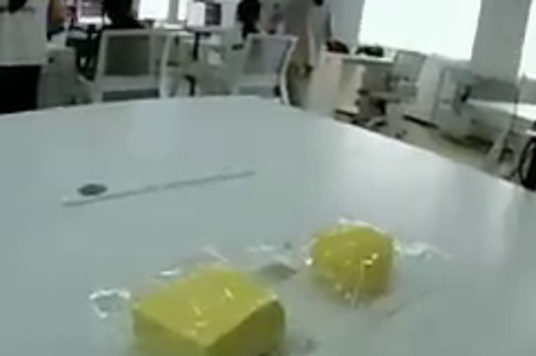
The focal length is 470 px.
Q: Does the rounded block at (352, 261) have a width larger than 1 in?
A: Yes
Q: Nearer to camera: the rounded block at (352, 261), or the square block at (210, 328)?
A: The square block
